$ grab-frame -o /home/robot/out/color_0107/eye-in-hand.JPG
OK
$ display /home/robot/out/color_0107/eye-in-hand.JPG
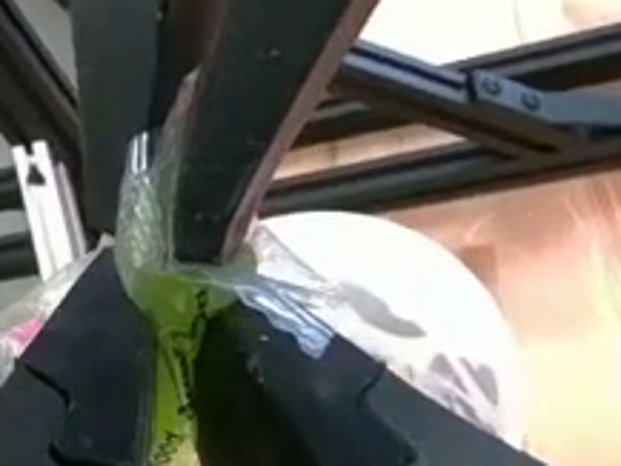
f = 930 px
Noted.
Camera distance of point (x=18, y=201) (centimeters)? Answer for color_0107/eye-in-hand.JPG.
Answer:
57.0
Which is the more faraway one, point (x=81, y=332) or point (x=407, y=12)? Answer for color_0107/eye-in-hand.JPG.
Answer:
point (x=407, y=12)
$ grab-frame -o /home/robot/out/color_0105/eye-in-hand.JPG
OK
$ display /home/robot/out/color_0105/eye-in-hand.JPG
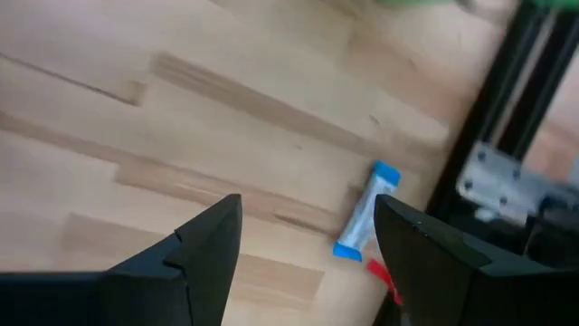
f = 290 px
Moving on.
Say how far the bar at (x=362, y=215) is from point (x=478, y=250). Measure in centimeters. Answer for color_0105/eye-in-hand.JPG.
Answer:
20.4
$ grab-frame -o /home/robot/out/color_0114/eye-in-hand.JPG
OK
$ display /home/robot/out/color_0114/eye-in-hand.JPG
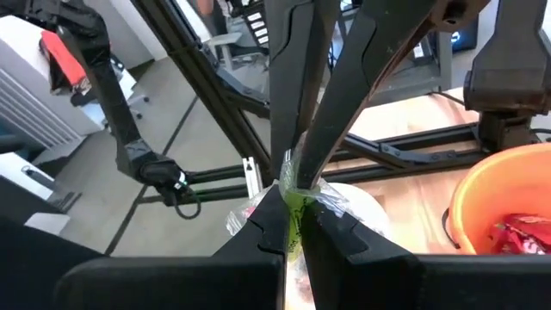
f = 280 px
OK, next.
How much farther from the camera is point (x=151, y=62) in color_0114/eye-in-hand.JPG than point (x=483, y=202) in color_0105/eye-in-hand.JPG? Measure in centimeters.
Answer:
491.3
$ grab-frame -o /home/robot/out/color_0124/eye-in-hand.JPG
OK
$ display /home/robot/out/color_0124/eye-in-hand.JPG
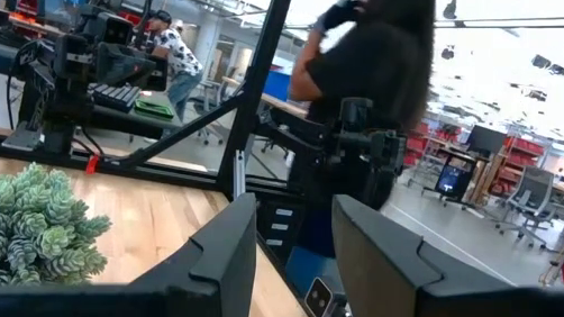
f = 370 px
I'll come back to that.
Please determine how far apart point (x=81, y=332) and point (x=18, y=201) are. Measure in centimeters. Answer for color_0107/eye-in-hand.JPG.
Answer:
51.6
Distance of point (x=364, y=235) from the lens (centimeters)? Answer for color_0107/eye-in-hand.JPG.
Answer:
35.3
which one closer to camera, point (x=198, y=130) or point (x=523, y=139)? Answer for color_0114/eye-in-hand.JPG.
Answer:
point (x=523, y=139)
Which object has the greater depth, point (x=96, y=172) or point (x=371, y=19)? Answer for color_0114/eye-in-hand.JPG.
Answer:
point (x=96, y=172)
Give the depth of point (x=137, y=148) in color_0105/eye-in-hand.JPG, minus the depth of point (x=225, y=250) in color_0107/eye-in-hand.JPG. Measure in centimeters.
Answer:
12.5
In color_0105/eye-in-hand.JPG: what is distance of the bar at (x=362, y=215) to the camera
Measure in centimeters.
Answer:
26.6
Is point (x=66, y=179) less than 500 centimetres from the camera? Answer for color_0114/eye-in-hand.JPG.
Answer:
yes
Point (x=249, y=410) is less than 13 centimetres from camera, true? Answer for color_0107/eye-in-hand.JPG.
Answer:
yes
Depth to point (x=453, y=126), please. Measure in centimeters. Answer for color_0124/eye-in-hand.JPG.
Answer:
497.0
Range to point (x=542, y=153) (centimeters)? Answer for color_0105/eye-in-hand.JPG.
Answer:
31.9
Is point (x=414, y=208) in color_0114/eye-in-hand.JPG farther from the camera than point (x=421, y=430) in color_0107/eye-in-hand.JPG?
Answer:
yes
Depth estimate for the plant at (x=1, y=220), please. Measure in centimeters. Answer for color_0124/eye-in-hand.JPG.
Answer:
26.4
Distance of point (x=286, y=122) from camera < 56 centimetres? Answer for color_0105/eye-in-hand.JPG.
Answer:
yes
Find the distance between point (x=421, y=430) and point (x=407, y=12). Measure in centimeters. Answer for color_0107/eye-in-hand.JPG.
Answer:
52.9
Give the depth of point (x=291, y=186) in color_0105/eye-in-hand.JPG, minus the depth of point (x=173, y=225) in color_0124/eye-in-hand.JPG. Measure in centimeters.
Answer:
-35.6
